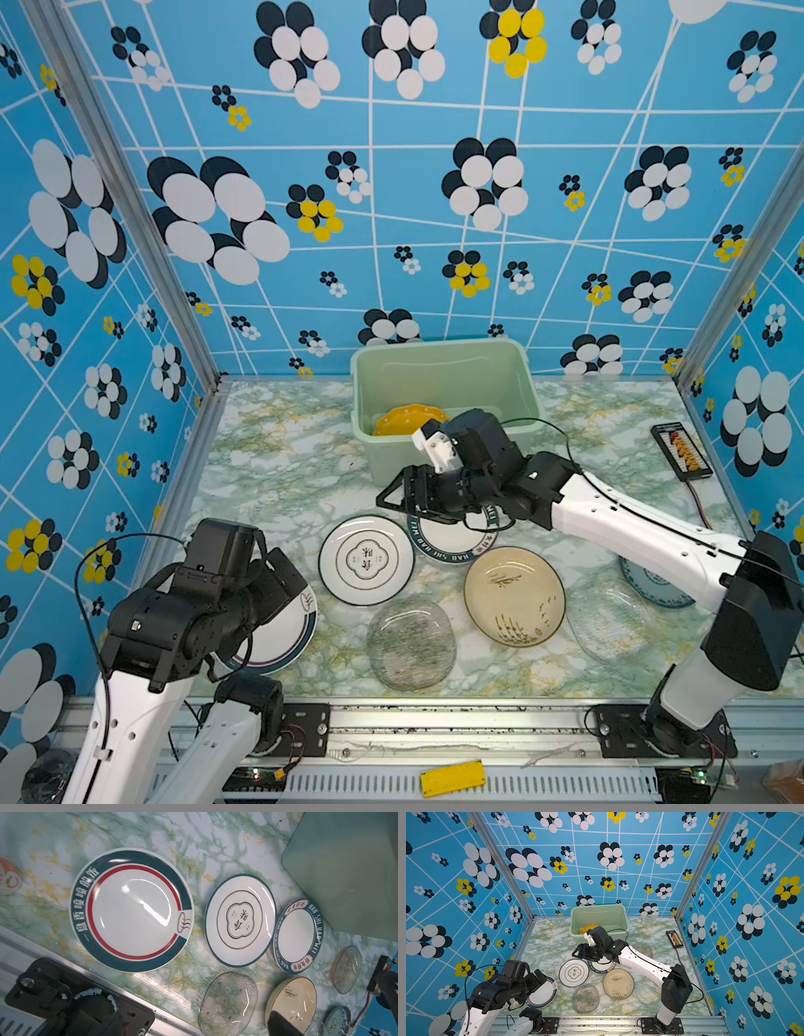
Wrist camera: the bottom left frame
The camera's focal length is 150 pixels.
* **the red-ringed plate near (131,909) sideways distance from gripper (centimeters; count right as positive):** -10.2
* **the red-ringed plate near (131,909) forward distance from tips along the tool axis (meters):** 0.178
